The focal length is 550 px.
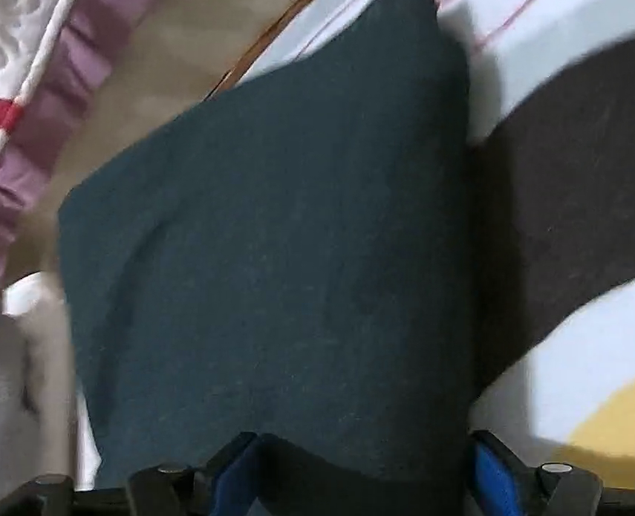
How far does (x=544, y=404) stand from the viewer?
0.14m

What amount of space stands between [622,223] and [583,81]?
0.05m

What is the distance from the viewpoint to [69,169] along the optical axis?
466 mm

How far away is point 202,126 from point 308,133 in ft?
0.20

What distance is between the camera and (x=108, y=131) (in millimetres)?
429

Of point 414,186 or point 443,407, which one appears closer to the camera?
point 443,407

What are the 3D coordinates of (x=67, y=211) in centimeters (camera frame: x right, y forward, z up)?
(-12.4, 25.6, 2.6)

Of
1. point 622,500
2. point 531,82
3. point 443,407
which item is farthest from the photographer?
point 531,82

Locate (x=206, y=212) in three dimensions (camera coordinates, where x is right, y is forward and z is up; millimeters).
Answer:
(-41, 202, 17)

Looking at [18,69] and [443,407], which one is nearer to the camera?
[443,407]

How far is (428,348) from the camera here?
0.433 feet

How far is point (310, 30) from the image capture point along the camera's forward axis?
31.3 centimetres

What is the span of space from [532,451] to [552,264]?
54 mm

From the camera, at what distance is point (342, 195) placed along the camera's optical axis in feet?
0.52

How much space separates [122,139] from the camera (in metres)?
0.44

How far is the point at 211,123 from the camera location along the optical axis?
217mm

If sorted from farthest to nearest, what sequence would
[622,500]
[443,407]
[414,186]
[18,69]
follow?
1. [18,69]
2. [414,186]
3. [443,407]
4. [622,500]

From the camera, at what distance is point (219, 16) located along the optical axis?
0.34 m

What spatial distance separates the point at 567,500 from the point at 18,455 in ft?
1.70

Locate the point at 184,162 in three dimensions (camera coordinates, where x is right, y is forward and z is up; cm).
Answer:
(-5.4, 21.8, 3.9)

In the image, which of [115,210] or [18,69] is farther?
[18,69]

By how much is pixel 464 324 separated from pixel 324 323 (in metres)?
0.04

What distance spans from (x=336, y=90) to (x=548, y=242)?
8.4 centimetres
